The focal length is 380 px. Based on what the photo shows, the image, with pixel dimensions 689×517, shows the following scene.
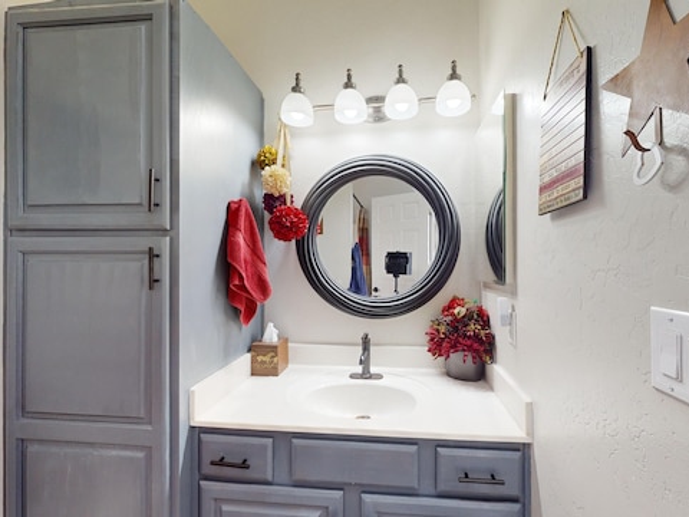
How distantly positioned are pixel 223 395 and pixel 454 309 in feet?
3.08

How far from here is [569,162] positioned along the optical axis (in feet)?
2.43

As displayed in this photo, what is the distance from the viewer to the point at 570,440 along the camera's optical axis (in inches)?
30.6

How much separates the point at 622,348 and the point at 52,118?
158 centimetres

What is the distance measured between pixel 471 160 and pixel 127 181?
4.39 ft

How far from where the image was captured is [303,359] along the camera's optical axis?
176 cm

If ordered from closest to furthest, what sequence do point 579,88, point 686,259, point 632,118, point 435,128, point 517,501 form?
point 686,259 → point 632,118 → point 579,88 → point 517,501 → point 435,128

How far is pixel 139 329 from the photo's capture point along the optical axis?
1157 millimetres

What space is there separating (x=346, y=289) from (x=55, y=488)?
3.87ft

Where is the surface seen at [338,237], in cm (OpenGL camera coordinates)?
(-2, 10, -176)

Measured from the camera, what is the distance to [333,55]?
178 cm

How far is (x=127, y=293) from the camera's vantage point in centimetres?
116

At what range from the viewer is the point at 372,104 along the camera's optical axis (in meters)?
1.70

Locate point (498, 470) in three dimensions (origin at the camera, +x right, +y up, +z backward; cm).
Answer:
(45, -61, -107)

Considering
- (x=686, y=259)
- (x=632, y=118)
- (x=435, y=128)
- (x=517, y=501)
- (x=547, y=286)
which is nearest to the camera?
(x=686, y=259)

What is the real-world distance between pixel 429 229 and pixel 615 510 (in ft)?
4.00

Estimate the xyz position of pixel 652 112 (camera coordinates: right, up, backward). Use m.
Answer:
(0.43, 0.20, -0.50)

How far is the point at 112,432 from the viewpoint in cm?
117

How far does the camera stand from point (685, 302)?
46 cm

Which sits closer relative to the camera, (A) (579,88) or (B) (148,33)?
(A) (579,88)

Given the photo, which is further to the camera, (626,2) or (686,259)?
(626,2)

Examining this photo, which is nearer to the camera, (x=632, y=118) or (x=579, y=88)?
(x=632, y=118)

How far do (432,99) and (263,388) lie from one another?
1422 mm
